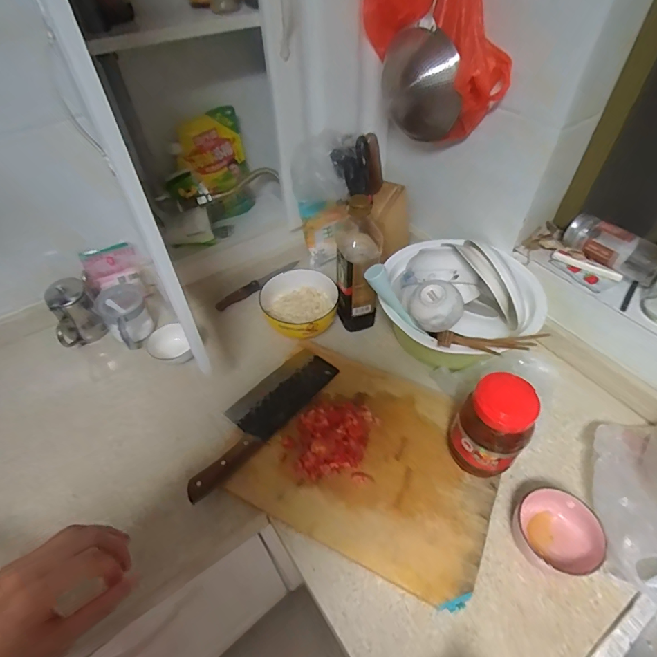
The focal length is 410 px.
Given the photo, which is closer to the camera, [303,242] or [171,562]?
[171,562]

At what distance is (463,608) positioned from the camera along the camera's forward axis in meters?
0.508

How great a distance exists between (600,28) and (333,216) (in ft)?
1.601

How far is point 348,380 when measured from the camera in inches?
27.76

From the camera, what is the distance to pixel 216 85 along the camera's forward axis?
72.9 cm

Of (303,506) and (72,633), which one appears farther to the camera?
(303,506)

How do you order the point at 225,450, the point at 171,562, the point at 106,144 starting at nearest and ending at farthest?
the point at 171,562, the point at 225,450, the point at 106,144

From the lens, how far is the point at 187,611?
2.294 ft

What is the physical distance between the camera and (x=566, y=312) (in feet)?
2.448

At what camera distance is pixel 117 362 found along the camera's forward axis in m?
0.778

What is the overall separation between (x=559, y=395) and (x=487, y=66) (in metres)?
0.536

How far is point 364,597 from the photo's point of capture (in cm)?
52.0

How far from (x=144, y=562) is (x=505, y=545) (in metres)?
0.487

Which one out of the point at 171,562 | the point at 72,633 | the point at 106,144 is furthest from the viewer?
the point at 106,144

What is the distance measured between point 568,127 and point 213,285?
68.0 centimetres

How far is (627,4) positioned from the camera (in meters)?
0.510

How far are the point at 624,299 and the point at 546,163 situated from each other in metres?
0.253

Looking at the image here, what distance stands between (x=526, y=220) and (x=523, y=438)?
40.7 cm

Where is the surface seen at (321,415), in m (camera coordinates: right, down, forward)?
(-0.010, 0.137, 0.643)

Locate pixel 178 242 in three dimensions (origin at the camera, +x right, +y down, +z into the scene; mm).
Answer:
(-285, -164, 777)

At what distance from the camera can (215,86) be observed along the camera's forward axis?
72.8cm

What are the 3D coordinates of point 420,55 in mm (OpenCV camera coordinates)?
(147, -437, 655)
